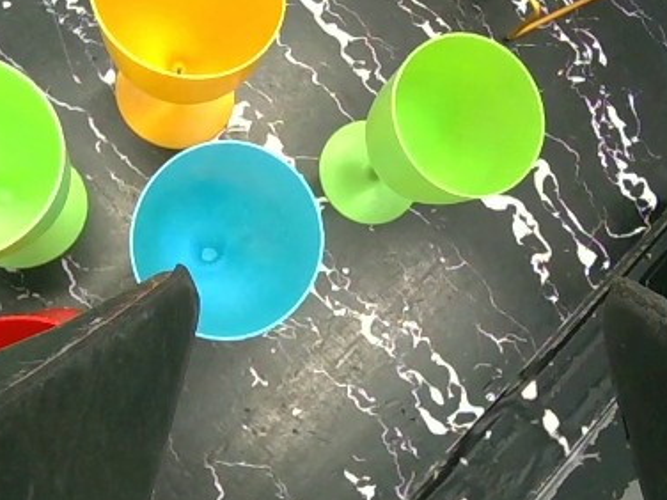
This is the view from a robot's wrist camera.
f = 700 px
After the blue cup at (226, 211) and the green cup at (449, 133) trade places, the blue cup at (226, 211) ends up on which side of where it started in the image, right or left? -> Right
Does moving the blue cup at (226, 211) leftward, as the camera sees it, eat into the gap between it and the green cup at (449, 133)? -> No
